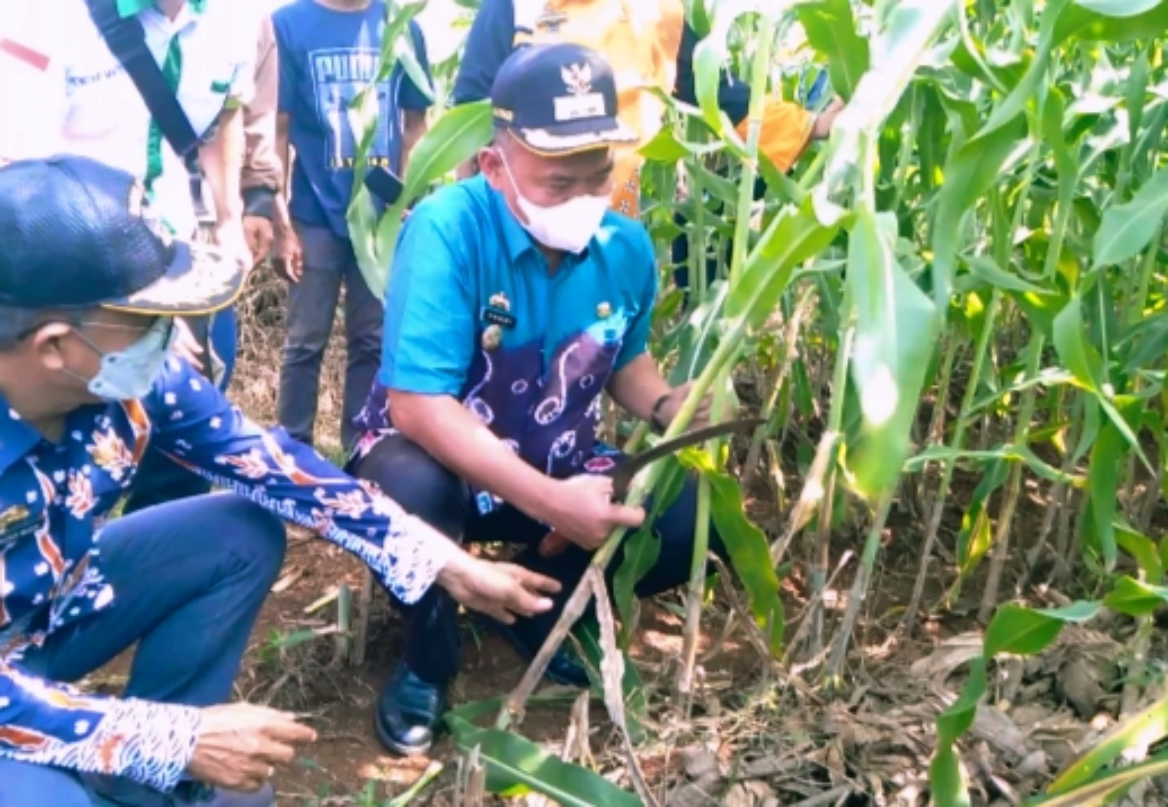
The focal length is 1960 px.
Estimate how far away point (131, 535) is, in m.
2.754
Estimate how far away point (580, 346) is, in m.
3.025
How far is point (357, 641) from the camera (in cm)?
320.8
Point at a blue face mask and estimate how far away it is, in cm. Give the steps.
Pixel: (131, 364)
Edges: (93, 393), (177, 332)
Size in the image = sqrt((177 - 93)**2 + (393 - 332)**2) = 104 px
Actual size ~ 12.9 cm
Distance from the camera = focal length * actual size / size in the image = 1960 * 12.9 / 104 = 243.1 cm
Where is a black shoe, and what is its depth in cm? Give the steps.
Pixel: (531, 650)
Edges: (476, 614), (589, 684)
Size in the image = sqrt((589 - 476)**2 + (684 - 614)**2) = 133 px
Actual size ~ 21.5 cm
Distance from the camera = focal length * actual size / size in the image = 1960 * 21.5 / 133 = 316.8 cm
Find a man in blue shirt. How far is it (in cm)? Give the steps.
Pixel: (515, 364)
Edges: (420, 749), (562, 46)
Size in the image = sqrt((562 - 420)**2 + (749 - 46)**2) = 717 px
Actual size ~ 107.9 cm
Distance from the camera = focal length * actual size / size in the image = 1960 * 107.9 / 717 = 295.0 cm
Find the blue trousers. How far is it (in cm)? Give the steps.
Pixel: (506, 526)
Edges: (357, 472), (722, 553)
Size in the image = sqrt((722 - 357)**2 + (553 - 472)**2) = 374 px
Actual size ~ 57.2 cm
Distance from the camera = focal length * actual size / size in the image = 1960 * 57.2 / 374 = 299.8 cm
